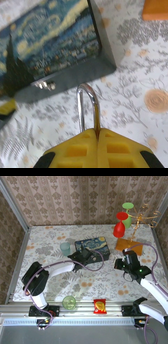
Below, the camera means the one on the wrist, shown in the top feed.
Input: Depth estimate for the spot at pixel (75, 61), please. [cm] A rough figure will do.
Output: Close to 21 cm.
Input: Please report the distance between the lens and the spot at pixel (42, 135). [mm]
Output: It's about 311 mm away.
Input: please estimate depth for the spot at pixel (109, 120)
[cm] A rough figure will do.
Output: I'd estimate 25 cm.
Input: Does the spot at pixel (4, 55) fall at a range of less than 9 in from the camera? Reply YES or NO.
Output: NO
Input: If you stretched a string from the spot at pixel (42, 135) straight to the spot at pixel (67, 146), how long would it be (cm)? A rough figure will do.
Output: Looks like 27 cm.
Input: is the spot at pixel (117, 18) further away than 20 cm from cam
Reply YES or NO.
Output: YES
